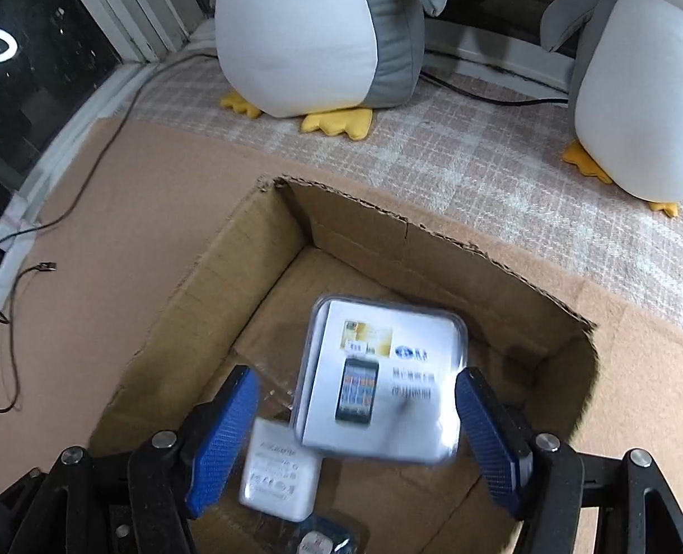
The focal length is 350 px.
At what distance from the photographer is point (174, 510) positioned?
0.051 meters

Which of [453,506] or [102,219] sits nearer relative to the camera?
[453,506]

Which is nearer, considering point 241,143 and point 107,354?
point 107,354

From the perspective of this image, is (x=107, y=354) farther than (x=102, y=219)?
No

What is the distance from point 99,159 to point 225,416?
409mm

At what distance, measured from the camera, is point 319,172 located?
0.241 meters

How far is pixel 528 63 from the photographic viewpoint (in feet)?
0.746

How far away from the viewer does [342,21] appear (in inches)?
7.02

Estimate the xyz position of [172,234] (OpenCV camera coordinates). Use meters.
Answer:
(-0.134, -0.034, 0.250)

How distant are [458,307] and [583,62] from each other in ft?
0.586

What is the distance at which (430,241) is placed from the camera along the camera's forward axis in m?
0.135

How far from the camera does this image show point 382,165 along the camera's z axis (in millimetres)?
233

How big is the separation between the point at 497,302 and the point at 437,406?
5.1cm

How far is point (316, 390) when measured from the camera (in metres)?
0.134

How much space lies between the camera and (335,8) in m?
0.171

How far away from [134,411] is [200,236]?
0.449 ft

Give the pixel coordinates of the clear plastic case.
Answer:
(382,386)

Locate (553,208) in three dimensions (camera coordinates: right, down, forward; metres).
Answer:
(0.138, -0.045, 0.193)
